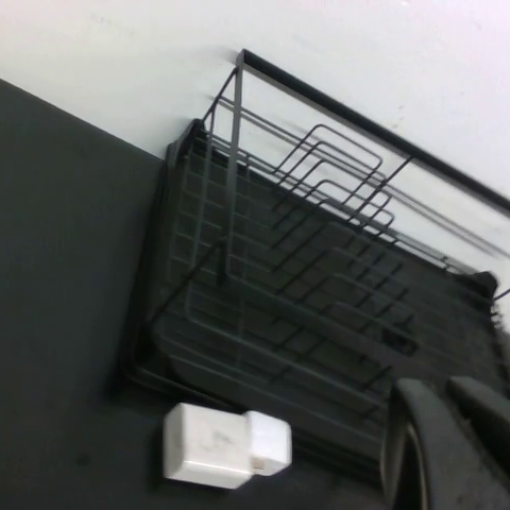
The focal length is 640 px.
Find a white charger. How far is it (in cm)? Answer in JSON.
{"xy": [217, 448], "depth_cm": 45.9}
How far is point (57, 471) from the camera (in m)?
0.419
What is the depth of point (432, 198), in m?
0.757
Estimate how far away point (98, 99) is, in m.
0.721
